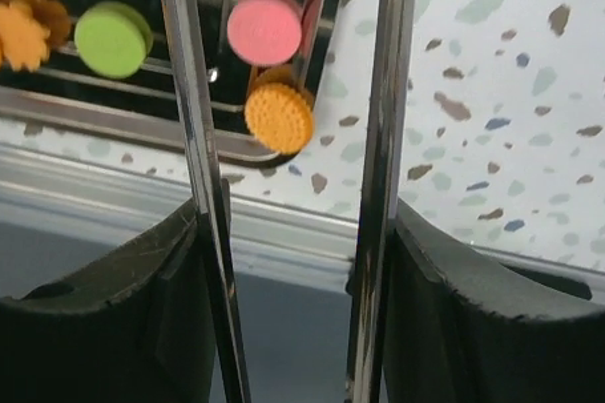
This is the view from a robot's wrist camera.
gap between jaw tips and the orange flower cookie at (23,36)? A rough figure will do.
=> roughly 25 cm
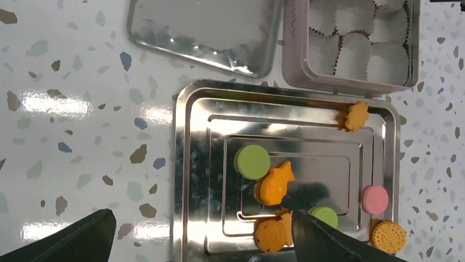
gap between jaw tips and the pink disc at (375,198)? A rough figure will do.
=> roughly 39 cm
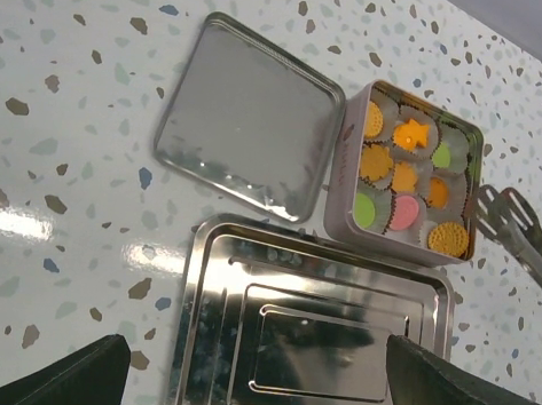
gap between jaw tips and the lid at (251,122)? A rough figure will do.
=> roughly 39 cm
